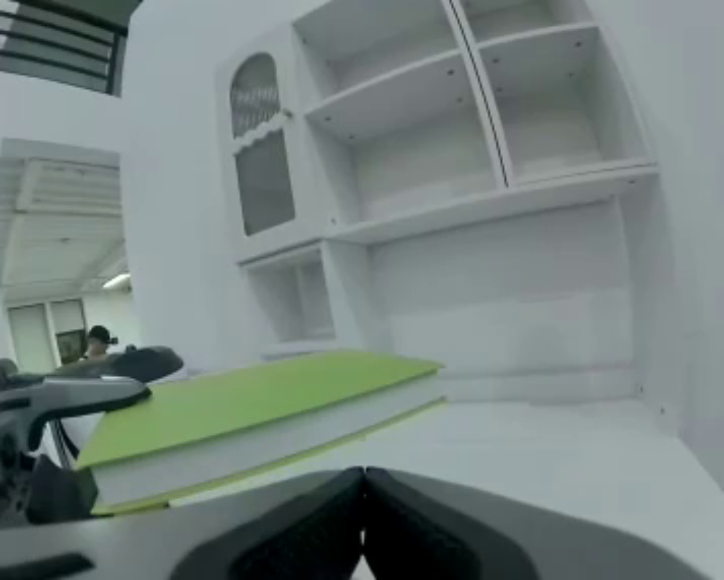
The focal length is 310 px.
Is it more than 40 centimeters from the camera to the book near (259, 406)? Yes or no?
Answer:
No.
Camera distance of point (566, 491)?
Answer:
38.0 centimeters.
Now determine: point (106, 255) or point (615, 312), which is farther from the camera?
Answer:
Point (106, 255).
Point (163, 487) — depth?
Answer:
11.8 centimeters.
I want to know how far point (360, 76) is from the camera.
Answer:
89.0 centimeters.
